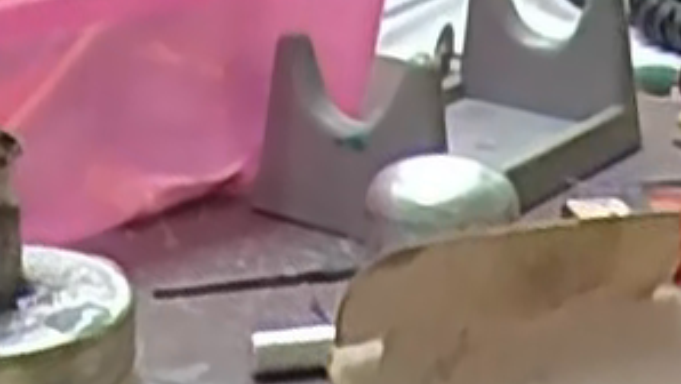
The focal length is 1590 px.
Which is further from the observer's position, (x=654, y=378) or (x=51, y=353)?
(x=654, y=378)

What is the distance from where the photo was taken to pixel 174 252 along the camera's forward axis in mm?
348

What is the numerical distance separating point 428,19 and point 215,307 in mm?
279

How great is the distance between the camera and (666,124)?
0.427m

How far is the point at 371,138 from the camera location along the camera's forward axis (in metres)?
0.347

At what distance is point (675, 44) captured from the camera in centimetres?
50.2

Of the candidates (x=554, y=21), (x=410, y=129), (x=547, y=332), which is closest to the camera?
(x=547, y=332)

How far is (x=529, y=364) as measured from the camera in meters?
0.186

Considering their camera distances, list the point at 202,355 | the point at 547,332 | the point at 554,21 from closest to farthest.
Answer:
the point at 547,332, the point at 202,355, the point at 554,21

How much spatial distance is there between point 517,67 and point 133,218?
0.115 m

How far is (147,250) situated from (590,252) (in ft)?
0.578

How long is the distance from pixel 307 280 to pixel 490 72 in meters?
0.112

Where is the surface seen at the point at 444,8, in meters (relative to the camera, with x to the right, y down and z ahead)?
(0.037, -0.066, 0.580)

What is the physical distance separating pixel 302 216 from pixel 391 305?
0.186 metres

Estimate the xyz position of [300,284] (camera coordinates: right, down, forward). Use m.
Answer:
(-0.008, 0.019, 0.328)

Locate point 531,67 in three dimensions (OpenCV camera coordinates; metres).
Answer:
(0.049, -0.032, 0.417)

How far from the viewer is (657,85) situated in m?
0.459

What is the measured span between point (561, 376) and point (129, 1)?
0.554ft

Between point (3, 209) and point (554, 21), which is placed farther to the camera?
point (554, 21)

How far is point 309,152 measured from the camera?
35.8 cm

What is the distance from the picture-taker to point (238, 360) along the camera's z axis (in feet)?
0.976

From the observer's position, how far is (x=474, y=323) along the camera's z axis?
0.185 m

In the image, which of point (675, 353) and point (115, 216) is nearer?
point (675, 353)
